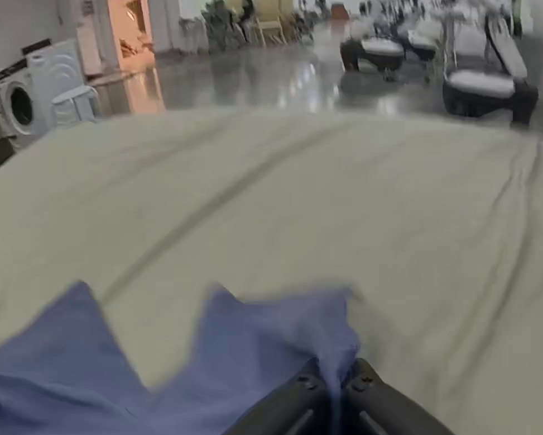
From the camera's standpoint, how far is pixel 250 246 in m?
0.359

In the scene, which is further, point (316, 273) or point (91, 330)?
point (316, 273)

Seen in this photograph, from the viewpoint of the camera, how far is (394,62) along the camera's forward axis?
10.127 feet

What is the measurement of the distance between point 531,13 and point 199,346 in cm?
402.1

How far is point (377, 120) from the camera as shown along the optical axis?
665 mm

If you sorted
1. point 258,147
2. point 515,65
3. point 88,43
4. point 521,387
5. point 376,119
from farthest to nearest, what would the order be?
point 88,43 > point 515,65 > point 376,119 > point 258,147 > point 521,387

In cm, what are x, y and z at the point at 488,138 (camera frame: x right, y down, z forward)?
(45.8, -17.7, 56.2)

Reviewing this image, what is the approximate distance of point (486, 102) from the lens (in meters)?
1.725

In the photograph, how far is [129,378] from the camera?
0.199 metres

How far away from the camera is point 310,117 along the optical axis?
69.5 centimetres

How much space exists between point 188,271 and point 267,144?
1.085 feet

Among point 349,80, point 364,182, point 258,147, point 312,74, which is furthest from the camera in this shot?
point 312,74

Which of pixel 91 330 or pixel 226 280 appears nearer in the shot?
pixel 91 330

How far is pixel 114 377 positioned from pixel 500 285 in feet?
1.176

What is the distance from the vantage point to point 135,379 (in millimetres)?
199

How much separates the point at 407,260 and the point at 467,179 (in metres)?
0.229

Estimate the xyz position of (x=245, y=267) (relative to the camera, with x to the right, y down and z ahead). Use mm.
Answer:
(-28, 52, 333)

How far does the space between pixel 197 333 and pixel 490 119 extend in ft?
7.651

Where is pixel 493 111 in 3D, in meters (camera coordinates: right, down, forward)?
(1.491, -0.759, 1.741)

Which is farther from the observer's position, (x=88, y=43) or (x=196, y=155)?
(x=88, y=43)

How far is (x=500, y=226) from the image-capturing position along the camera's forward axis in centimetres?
33.2

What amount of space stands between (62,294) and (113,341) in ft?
0.440

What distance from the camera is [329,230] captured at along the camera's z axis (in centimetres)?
36.6
